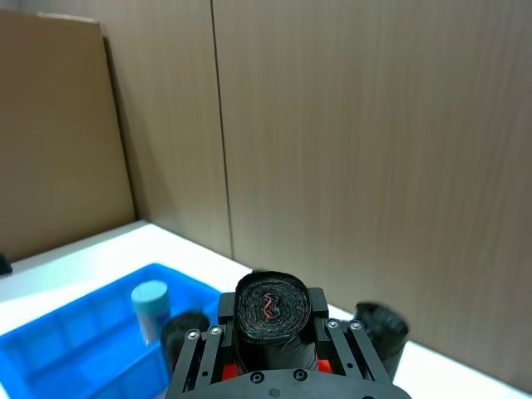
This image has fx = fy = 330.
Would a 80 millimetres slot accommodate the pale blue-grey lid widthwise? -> Yep
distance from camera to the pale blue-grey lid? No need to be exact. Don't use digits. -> Four hundred forty-four millimetres
